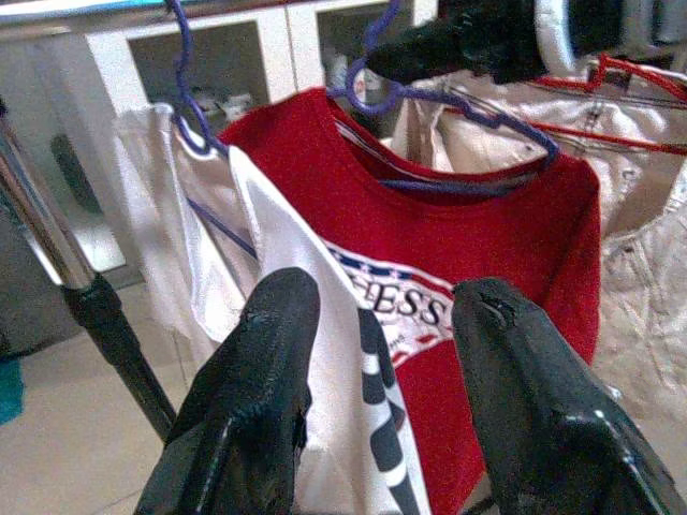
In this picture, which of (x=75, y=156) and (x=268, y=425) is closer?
(x=268, y=425)

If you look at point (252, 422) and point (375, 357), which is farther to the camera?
point (375, 357)

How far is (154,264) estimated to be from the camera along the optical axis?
14.30 inches

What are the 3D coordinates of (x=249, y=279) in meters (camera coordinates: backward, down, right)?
(-0.354, 0.018, -0.080)

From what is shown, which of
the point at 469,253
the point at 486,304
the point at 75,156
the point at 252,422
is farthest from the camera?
the point at 75,156

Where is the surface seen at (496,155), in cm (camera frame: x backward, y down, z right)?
(-55.2, -12.8, 18.5)

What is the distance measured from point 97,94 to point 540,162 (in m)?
0.80

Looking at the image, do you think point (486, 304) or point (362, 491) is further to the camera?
point (362, 491)

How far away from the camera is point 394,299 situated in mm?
436

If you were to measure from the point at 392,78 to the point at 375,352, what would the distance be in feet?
0.59

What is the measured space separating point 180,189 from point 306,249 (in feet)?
0.37

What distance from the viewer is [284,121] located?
0.35 m

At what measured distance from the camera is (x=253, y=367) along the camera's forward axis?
0.07 m

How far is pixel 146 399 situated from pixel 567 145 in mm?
532

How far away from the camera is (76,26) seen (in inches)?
9.14

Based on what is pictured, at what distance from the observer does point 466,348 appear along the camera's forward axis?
3.71 inches

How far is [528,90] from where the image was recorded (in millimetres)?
510

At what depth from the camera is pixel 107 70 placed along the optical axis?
0.78 meters

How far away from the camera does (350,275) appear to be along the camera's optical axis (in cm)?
41.5

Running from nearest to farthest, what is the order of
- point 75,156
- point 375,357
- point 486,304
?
1. point 486,304
2. point 375,357
3. point 75,156

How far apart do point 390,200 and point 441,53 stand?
0.465ft

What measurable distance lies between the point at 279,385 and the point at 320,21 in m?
1.00

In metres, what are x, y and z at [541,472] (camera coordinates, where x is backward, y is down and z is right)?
(-0.063, 0.031, 0.028)
